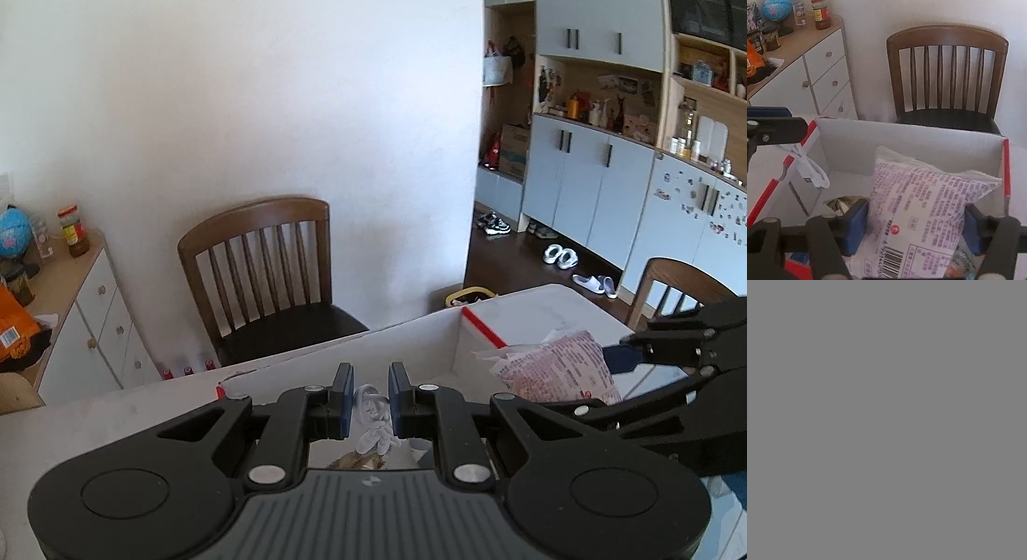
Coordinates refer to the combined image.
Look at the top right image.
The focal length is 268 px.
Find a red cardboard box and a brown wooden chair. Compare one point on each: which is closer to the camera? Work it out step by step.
Red cardboard box: at (1006, 169), depth ≈ 29.3 cm
Brown wooden chair: at (950, 35), depth ≈ 91.3 cm
Compare the depths: 29.3 < 91.3
Closer: red cardboard box
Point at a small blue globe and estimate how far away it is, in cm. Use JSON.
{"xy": [777, 4], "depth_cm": 89.4}
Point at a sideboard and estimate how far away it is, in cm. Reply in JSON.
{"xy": [820, 65], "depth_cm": 93.9}
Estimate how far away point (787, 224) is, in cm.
31.7
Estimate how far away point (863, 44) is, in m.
1.088
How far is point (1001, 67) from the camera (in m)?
0.938
